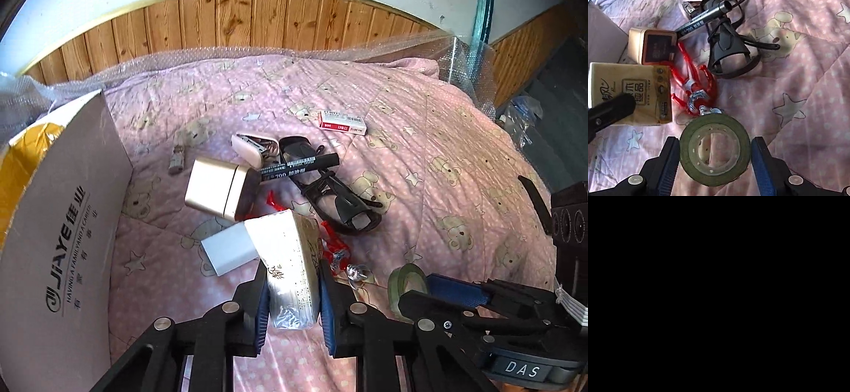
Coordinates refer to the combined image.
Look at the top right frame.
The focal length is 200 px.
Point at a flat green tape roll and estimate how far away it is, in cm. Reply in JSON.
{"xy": [715, 149], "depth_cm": 15.8}
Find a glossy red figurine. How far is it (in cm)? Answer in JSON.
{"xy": [695, 83], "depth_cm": 19.1}
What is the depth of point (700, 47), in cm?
23.8
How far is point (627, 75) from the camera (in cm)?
15.5
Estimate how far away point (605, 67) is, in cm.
14.4
